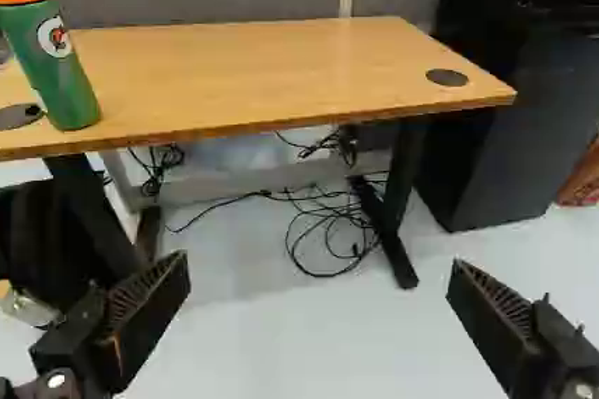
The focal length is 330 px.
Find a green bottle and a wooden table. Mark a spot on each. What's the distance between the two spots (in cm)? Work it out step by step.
Green bottle: at (49, 65), depth ≈ 44.1 cm
Wooden table: at (262, 79), depth ≈ 70.2 cm
Offset across the image ≈ 25.0 cm
Depth offset = 70.2 − 44.1 = 26.1 cm
Straight-line distance = √(offset across the image² + depth offset²) = √(25.0² + 26.1²) = 36.1 cm
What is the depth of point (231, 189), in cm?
130.6
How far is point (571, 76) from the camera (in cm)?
89.2
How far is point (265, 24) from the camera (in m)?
0.99
